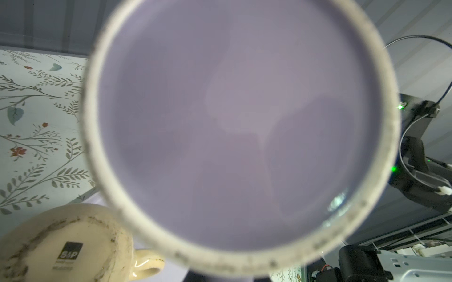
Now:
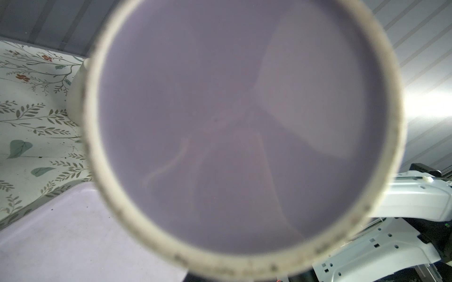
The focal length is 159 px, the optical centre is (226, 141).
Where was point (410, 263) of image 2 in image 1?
out of view
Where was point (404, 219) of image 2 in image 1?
out of view
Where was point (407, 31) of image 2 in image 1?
out of view
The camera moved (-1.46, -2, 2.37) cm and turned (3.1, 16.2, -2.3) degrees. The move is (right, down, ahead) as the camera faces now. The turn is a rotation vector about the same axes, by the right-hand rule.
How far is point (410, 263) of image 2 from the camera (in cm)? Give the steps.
Match in image 1: out of view, so can't triangulate
Depth ≈ 26.5 cm
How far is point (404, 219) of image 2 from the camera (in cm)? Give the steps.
Match in image 1: out of view, so can't triangulate
Depth ≈ 28.2 cm
